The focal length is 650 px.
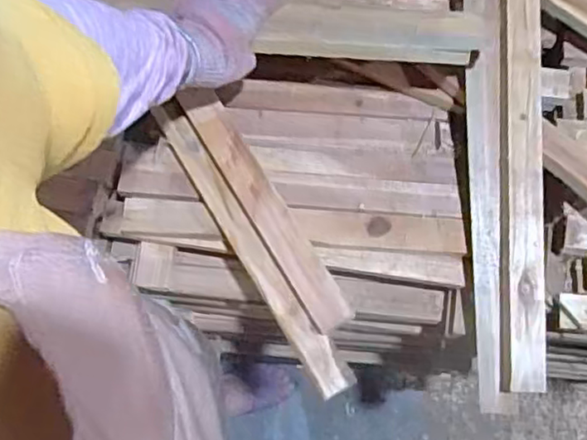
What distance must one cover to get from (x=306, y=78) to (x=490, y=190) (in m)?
0.278

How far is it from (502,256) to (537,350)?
108 mm

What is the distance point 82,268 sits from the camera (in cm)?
28.2

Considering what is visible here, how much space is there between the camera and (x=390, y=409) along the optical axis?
4.215 feet

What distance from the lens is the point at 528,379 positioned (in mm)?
671

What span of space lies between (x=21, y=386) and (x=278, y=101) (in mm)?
605

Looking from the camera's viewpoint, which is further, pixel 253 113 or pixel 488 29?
pixel 253 113

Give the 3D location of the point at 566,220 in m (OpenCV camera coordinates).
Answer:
(0.323, 0.001, 0.745)

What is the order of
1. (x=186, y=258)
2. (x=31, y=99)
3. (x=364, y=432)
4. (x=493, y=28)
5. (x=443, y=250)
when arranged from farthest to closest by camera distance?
(x=364, y=432), (x=186, y=258), (x=443, y=250), (x=493, y=28), (x=31, y=99)

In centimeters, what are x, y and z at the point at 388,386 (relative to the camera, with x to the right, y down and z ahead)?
(19.4, 34.0, 130.0)

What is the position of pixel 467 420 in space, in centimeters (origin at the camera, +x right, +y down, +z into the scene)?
(34.8, 40.2, 126.6)

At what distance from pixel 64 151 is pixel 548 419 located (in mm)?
1183

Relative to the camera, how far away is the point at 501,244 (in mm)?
695

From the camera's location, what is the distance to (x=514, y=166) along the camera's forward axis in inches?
27.55

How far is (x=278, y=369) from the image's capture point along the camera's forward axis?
132.6cm

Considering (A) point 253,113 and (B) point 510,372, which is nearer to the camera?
(B) point 510,372

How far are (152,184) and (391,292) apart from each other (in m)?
0.318

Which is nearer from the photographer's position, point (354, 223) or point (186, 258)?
point (354, 223)

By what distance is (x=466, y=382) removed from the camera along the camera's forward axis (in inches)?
50.62

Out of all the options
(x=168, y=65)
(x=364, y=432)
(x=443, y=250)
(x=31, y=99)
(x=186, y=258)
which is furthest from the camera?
(x=364, y=432)

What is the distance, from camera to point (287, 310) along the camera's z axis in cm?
70.1

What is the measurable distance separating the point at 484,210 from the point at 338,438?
73.3 cm

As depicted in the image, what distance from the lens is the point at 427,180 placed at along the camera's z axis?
2.505 ft
